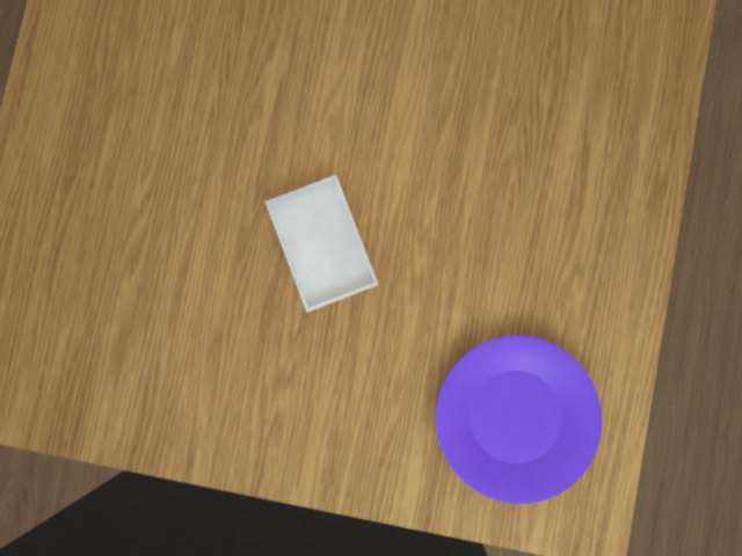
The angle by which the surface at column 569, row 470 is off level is 17°.
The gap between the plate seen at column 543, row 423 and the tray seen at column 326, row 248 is 11.9 cm.
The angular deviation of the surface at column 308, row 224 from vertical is 90°.
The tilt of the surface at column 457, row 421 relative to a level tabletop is 20°.
